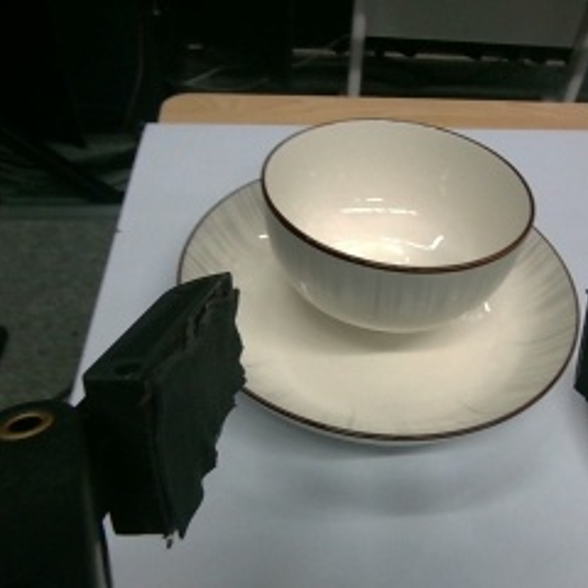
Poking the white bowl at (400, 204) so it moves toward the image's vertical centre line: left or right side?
right
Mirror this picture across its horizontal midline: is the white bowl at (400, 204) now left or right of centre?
right
